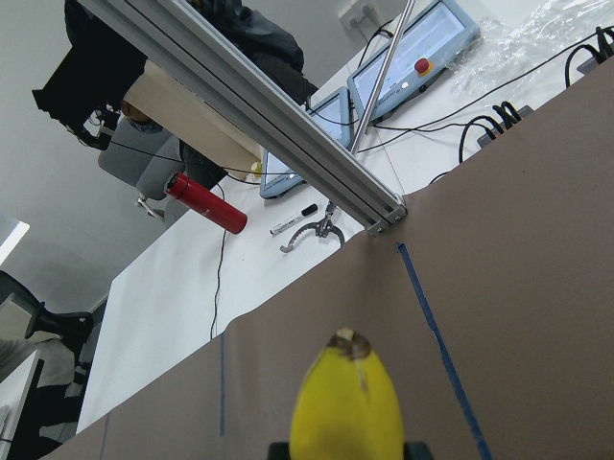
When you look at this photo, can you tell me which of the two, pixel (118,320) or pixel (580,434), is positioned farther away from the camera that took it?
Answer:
pixel (118,320)
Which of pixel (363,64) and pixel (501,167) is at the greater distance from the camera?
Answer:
pixel (363,64)
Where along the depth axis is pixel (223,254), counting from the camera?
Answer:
around 1207 millimetres
